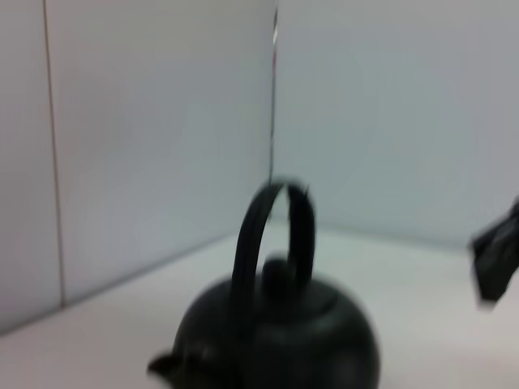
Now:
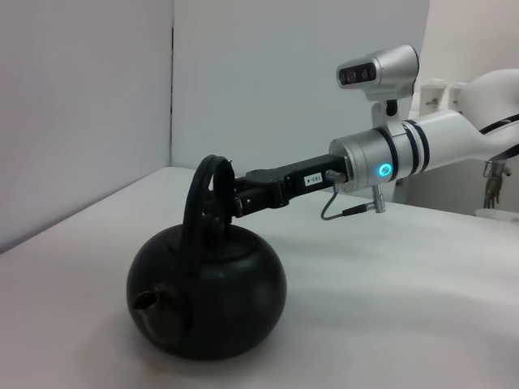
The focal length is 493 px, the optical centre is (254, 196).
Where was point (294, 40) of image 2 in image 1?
[417, 46]
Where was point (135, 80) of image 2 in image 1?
[237, 105]
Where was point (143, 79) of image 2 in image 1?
[247, 105]
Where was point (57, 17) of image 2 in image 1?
[147, 35]
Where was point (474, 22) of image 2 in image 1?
out of view
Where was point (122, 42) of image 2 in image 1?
[221, 64]
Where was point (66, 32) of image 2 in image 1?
[158, 52]
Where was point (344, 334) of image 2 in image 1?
out of view
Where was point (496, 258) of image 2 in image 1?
out of view
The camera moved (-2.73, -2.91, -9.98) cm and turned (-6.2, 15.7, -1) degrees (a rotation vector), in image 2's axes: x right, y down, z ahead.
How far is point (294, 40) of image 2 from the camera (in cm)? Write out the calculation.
In image 1: (417, 46)
Lens distortion: small
With the camera's turn undone = (417, 46) rotated by (6.2, -15.7, 1) degrees = (283, -3)
Parallax in y = -3 − 40 = -43 px
Pixels from centre = -3 − 196 = -199 px
Depth = (focal length × move down − pixels from centre × move ahead) / parallax = (493 × (-2.91) − (-199) × (-9.98)) / (-43) = (-1434.63 − 1986.02) / (-43) = -3420.65 / (-43) = 79.5 cm
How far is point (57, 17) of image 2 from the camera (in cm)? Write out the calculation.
In image 1: (147, 35)
Lens distortion: small
With the camera's turn undone = (147, 35) rotated by (6.2, -15.7, 1) degrees = (-13, -52)
Parallax in x = -13 − 57 = -70 px
Pixels from centre = -13 − 254 = -267 px
Depth = (focal length × move right − pixels from centre × move ahead) / parallax = (493 × (-2.73) − (-267) × (-9.98)) / (-70) = (-1345.89 − 2664.66) / (-70) = -4010.55 / (-70) = 57.3 cm
